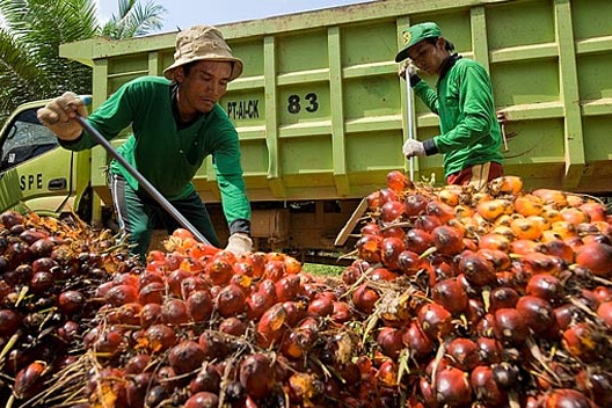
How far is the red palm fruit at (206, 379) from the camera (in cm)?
101.1
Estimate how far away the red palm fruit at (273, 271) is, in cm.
125.1
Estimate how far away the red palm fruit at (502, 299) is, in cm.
102.5
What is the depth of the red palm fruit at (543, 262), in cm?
104.5
